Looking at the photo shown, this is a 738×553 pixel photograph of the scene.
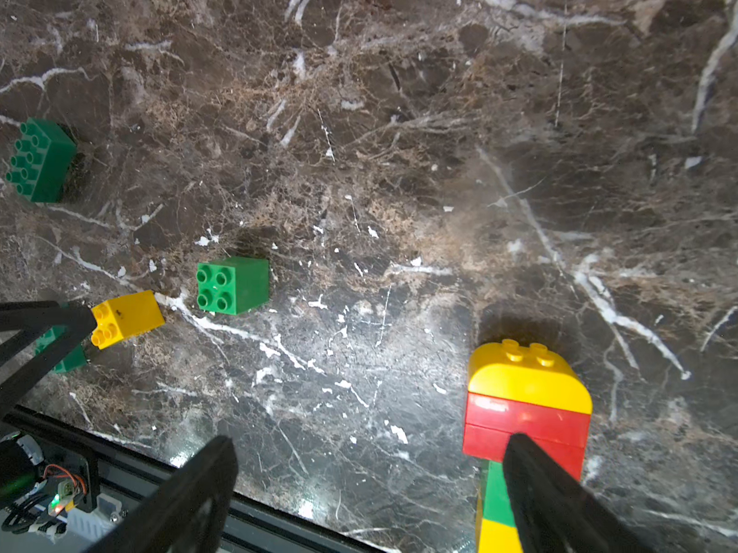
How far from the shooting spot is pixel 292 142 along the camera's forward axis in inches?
8.80

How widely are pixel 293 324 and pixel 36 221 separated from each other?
0.978ft

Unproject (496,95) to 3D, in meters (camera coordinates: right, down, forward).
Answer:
(0.075, -0.100, 0.183)

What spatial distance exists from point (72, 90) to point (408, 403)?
38.2 cm

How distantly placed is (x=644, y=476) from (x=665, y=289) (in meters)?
0.110

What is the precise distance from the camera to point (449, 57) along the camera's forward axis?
0.613ft

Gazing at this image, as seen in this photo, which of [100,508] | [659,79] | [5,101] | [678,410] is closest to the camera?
[659,79]

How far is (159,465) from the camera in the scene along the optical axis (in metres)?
0.321

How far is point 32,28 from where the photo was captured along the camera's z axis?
0.909ft

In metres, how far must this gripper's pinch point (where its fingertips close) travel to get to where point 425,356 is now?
0.131

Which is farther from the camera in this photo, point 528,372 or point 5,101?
point 5,101

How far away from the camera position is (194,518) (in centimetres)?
7.7

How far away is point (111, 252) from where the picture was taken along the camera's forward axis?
29.1 centimetres

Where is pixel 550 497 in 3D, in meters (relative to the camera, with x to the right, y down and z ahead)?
(0.042, 0.048, 0.072)

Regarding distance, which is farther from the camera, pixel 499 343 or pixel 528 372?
pixel 499 343

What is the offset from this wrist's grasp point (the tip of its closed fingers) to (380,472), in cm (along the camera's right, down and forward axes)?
(0.8, 9.4, 15.1)

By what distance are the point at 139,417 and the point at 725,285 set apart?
1.543 feet

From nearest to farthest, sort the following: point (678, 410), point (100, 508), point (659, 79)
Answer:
point (659, 79) < point (678, 410) < point (100, 508)

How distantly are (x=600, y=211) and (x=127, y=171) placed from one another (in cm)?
36.1

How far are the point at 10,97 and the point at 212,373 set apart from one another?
317 mm

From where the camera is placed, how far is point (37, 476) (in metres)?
0.355

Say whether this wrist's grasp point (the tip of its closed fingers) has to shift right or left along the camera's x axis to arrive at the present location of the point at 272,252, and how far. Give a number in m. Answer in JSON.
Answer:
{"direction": "left", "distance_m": 0.077}

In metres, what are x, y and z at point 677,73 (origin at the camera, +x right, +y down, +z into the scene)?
(0.159, -0.097, 0.158)

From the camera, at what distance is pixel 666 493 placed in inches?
7.45

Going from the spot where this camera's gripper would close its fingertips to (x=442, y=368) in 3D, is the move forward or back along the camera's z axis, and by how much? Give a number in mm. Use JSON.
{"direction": "forward", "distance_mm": 123}

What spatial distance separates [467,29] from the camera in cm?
18.2

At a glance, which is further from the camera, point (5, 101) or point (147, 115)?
point (5, 101)
